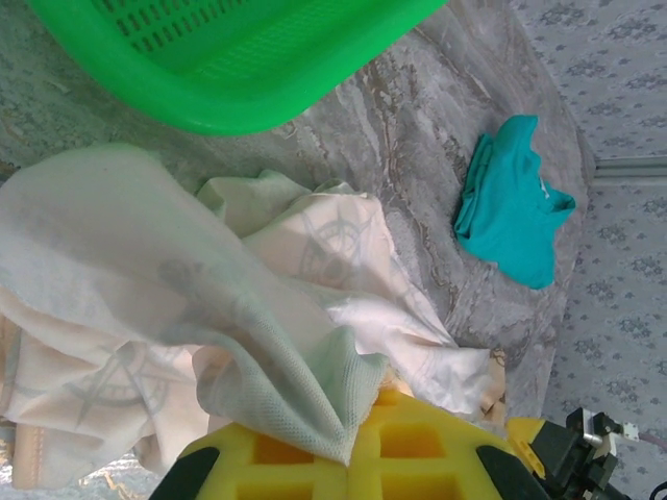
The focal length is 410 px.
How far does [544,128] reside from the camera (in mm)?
589

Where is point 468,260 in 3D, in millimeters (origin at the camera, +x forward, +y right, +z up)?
(483, 154, -12)

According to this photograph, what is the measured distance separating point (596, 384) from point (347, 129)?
2.349ft

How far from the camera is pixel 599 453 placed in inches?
17.48

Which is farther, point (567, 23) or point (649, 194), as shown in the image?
point (649, 194)

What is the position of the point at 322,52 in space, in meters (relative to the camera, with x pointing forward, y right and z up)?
(0.188, -0.007, 0.091)

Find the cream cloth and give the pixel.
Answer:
[156, 270]

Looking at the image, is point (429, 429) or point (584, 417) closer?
point (429, 429)

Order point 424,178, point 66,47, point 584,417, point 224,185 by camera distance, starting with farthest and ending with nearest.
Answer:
point 584,417
point 424,178
point 224,185
point 66,47

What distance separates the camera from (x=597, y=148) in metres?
0.78

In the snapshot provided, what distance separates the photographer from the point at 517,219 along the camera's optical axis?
0.47 metres

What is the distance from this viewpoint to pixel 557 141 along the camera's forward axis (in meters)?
0.63

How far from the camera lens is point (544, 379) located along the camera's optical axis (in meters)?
0.71

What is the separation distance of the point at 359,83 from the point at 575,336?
710 millimetres

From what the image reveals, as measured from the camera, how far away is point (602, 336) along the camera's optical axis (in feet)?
2.50

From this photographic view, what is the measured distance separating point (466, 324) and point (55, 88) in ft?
1.49

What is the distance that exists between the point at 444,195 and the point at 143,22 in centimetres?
31.3

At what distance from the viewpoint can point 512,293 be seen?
577 millimetres
